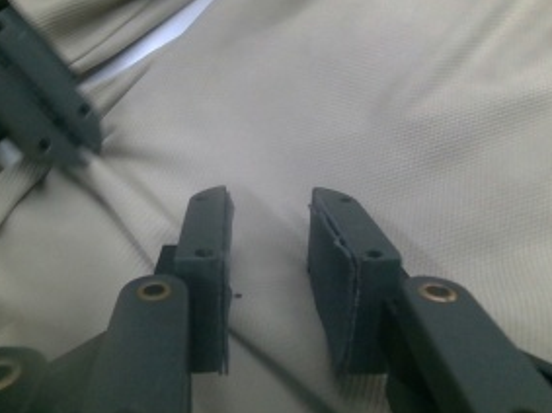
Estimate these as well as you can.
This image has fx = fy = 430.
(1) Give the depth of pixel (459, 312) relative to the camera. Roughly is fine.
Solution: 6 centimeters
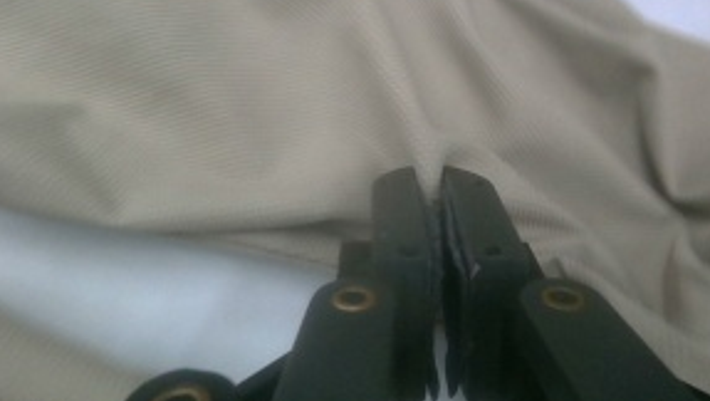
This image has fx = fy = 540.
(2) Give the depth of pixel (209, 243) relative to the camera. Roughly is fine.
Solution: 10 centimeters
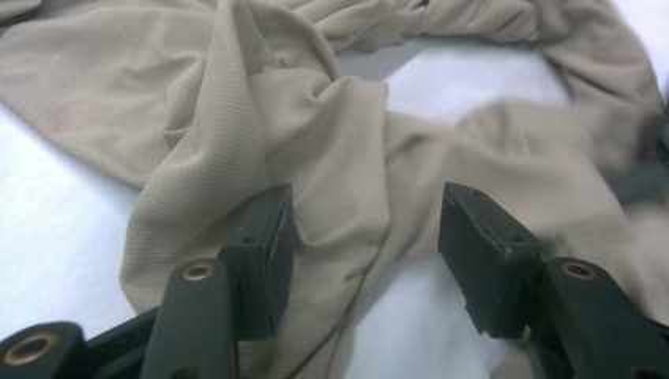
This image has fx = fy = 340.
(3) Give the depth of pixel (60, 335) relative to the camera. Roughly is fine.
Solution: 5 centimeters
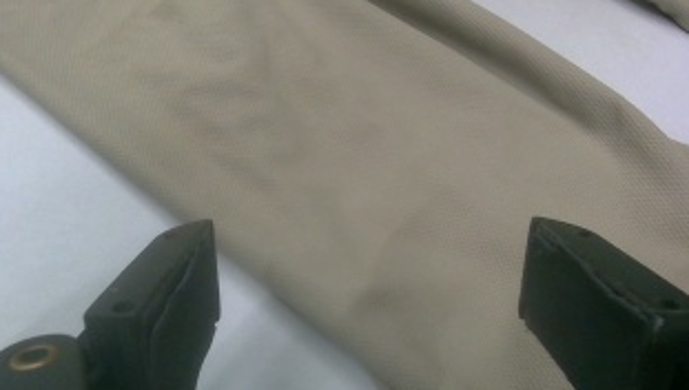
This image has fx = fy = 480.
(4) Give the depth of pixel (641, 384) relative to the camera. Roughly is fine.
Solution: 7 centimeters
